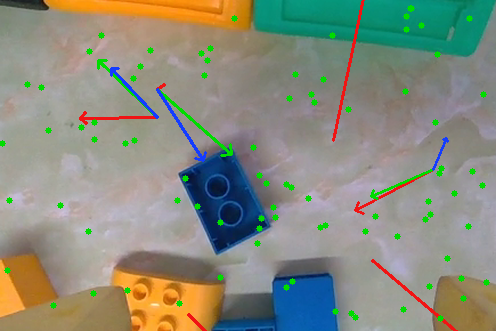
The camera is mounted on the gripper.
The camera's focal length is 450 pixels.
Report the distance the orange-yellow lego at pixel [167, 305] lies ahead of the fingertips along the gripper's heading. about 9.7 cm
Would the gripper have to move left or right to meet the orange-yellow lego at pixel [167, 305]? left
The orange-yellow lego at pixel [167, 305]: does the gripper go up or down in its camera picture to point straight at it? down
